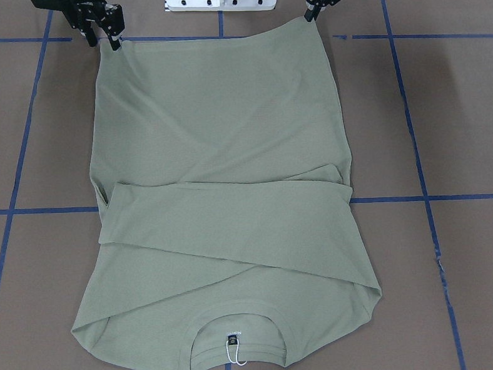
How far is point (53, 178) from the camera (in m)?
0.842
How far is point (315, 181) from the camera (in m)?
0.839
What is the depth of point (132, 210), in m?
0.791
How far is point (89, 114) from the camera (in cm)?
89.9
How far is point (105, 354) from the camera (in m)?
0.705
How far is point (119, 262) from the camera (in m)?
0.770
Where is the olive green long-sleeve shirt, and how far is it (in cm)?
(226, 238), 79.9 cm
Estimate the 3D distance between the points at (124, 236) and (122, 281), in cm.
7.7
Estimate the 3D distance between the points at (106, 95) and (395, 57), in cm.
65.7
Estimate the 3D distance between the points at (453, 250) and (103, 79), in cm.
78.6
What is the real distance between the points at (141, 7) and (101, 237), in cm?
55.2
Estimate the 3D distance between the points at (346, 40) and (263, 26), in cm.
19.8
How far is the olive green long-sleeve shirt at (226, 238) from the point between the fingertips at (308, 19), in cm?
47.3
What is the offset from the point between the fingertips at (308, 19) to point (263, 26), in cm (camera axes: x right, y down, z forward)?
-9.1, -1.9, 11.9
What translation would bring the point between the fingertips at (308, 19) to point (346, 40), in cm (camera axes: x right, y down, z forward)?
10.4, 1.4, 11.6
